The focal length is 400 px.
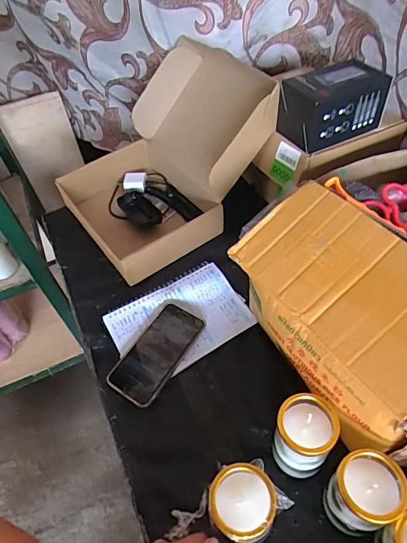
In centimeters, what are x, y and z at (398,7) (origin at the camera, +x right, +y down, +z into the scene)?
(30.2, -40.8, 61.6)

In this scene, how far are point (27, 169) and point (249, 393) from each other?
3.387 ft

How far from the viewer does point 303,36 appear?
82.7cm

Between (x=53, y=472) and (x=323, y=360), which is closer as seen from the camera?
(x=323, y=360)

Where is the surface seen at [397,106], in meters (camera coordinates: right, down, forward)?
(0.333, -0.282, 0.684)

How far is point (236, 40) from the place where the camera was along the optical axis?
2.650ft

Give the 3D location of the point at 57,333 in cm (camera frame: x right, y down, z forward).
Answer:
(-47.6, 20.1, 129.8)

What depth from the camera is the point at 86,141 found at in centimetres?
122.6

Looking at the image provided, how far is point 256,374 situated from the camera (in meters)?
0.57

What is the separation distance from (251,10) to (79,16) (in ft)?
1.12

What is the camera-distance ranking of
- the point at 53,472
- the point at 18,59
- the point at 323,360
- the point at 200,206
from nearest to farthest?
the point at 323,360 < the point at 200,206 < the point at 18,59 < the point at 53,472

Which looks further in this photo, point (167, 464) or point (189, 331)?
point (189, 331)

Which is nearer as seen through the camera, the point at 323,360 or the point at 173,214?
the point at 323,360

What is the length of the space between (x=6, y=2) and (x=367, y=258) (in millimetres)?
973

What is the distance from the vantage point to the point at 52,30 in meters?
0.86

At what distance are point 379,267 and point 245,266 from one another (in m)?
0.16

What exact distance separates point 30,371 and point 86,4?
39.40 inches

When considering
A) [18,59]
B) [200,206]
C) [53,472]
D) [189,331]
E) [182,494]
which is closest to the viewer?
[182,494]

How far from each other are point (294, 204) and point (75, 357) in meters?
0.98

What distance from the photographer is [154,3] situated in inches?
29.36

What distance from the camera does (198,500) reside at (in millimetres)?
488

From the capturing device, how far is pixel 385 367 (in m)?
0.40

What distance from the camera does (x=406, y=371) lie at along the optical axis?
0.39 meters
